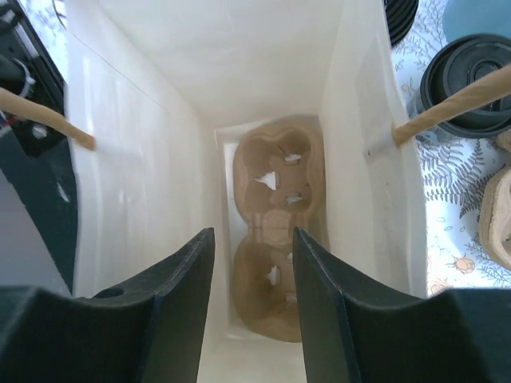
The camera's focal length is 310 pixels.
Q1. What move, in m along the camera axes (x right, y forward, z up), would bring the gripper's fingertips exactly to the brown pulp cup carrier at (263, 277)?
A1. (0.010, 0.199, -0.072)

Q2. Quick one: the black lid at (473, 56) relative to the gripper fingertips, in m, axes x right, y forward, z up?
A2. (0.182, 0.108, 0.134)

